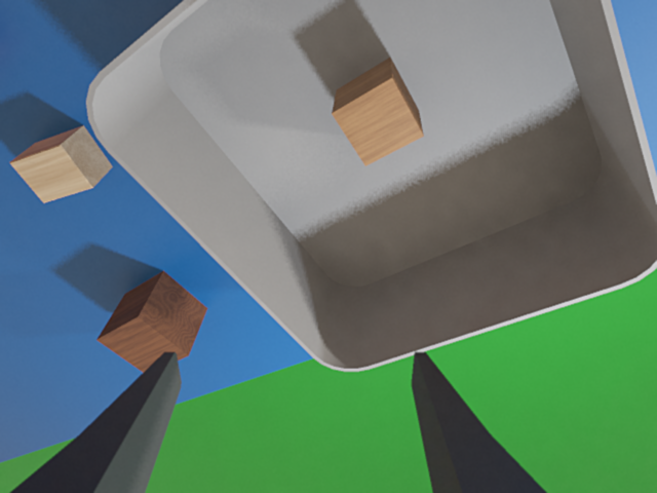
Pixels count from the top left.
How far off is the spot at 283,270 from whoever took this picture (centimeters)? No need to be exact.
28
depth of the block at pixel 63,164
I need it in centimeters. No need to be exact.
27
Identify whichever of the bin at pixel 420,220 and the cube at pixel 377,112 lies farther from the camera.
bin
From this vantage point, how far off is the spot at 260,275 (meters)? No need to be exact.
0.26
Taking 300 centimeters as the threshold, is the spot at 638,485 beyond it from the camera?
no
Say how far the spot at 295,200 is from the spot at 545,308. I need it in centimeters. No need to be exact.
16
